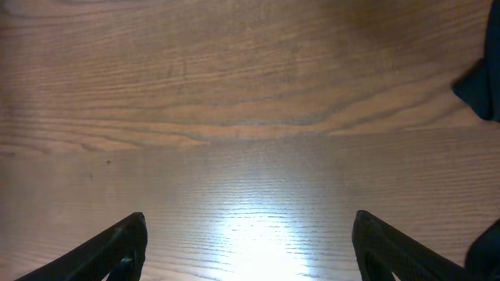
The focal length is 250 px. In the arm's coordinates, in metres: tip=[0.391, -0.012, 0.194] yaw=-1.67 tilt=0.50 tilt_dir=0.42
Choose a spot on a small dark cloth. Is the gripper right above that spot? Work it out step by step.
Small dark cloth: at (476, 88)
Spot straight below the gripper: (295, 170)
Gap right in the picture ≈ 0.170 m
Gap up in the picture ≈ 0.085 m
Picture right, in the arm's axes = (cos(yaw), sin(yaw)) = (cos(-1.67), sin(-1.67)) = (-0.099, -0.995)
Picture up, in the arm's axes = (-sin(yaw), cos(yaw)) = (0.995, -0.099)
Move = gap right × picture right + gap up × picture up = 0.170 × (-0.099, -0.995) + 0.085 × (0.995, -0.099) = (0.068, -0.178) m
New position = tip + move = (0.391, -0.012) + (0.068, -0.178) = (0.459, -0.190) m
Distance to move = √(0.068² + (-0.178)²) = 0.191 m
Lined up (within 0.02 m)? 0.191 ≥ 0.02, so no
